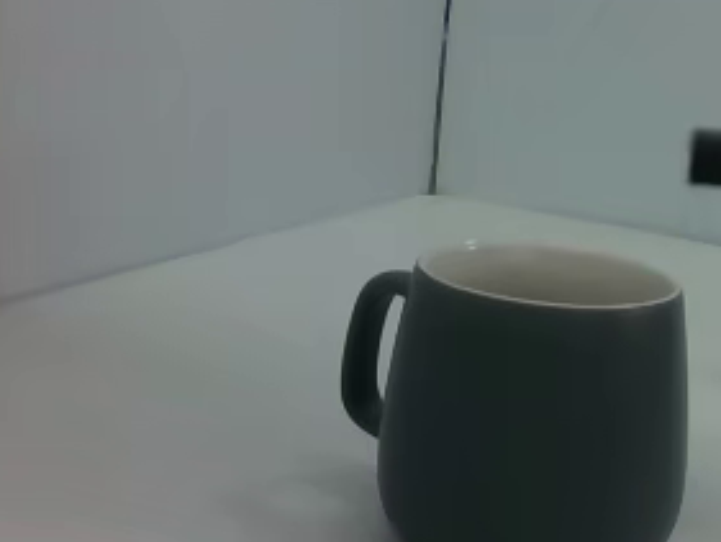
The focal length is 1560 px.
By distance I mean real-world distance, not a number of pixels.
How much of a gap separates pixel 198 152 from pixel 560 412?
1.268 ft

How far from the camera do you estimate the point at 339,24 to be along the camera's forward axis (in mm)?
859

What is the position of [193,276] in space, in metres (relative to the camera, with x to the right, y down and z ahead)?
(-0.081, 0.002, 0.758)

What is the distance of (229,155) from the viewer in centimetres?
80.1

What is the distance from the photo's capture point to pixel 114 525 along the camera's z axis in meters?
0.476

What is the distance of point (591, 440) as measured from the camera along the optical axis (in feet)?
1.427

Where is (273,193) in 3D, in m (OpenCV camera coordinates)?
(-0.047, -0.042, 0.841)

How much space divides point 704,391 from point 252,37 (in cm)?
30.2

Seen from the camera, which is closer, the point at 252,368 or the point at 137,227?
the point at 252,368

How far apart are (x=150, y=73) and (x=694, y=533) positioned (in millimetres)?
359

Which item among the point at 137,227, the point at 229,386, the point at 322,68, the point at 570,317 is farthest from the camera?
the point at 322,68

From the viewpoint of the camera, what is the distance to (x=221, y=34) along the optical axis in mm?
775

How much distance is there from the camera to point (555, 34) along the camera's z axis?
920 mm

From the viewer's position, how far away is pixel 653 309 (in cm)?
44.1

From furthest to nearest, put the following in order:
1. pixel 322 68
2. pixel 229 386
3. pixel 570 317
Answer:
pixel 322 68, pixel 229 386, pixel 570 317

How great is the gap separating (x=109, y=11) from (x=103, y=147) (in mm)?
63

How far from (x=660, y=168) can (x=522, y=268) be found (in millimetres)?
431

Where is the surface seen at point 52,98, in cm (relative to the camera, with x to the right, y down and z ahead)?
(-13.5, -7.6, 68.6)

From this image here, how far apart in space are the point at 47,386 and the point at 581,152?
42.9cm

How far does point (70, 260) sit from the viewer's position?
0.719m

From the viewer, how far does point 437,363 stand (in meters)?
0.445

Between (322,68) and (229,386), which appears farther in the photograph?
(322,68)

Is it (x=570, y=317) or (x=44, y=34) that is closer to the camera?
(x=570, y=317)
